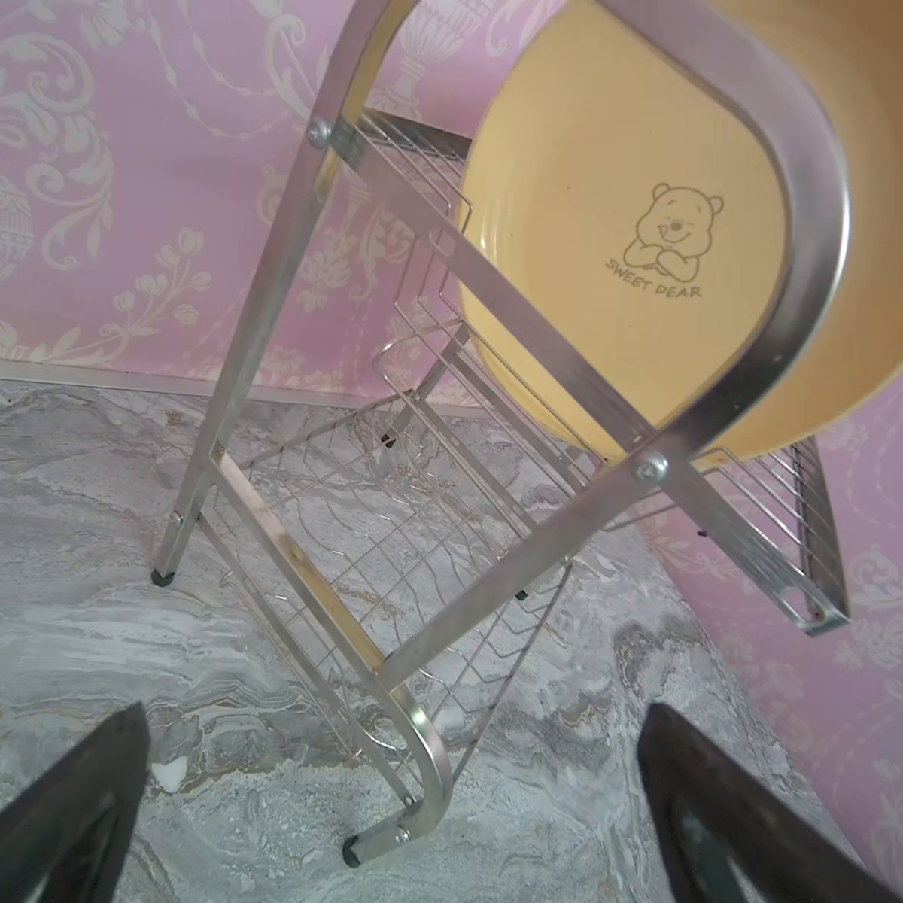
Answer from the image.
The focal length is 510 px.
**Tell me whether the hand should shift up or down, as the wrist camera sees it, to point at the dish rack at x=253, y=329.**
Up.

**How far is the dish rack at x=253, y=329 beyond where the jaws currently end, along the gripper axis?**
181 mm.

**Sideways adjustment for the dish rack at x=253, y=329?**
64 mm to the left.

